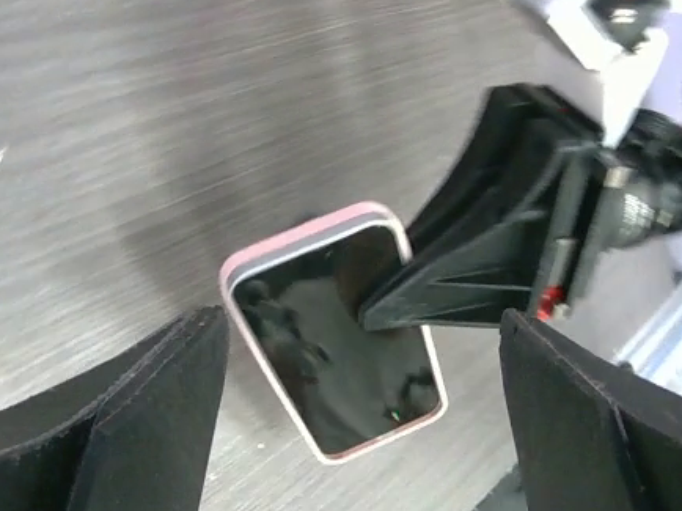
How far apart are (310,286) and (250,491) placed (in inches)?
7.17

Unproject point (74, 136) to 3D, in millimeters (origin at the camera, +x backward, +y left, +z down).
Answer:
(-308, 131, -59)

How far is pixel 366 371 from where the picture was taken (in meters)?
0.30

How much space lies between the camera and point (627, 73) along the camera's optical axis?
0.23m

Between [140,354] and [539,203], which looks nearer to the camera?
[140,354]

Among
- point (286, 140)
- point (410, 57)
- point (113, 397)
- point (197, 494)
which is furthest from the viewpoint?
point (410, 57)

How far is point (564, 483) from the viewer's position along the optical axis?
0.309 feet

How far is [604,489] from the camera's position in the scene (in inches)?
3.08

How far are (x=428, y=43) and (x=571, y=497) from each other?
0.42 meters

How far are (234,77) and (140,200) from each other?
3.62 inches

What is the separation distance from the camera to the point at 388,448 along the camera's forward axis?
45.7 centimetres

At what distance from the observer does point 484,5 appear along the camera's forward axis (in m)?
0.50

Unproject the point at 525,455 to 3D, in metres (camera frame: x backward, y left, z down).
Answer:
(-0.118, -0.036, 0.038)

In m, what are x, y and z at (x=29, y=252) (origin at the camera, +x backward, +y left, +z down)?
(-0.299, 0.147, -0.002)

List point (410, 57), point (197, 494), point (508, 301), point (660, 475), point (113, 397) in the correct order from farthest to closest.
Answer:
point (410, 57) > point (508, 301) > point (197, 494) > point (113, 397) > point (660, 475)

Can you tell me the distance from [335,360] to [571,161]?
137mm

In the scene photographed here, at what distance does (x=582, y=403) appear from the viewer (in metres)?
0.09

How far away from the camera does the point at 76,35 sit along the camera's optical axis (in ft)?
1.00

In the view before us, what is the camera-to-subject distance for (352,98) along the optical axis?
41.9 centimetres

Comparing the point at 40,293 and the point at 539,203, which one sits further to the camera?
the point at 40,293

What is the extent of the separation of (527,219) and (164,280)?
19.7 cm

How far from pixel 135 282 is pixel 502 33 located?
372 mm

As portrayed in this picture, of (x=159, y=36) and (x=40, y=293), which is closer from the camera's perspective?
(x=40, y=293)
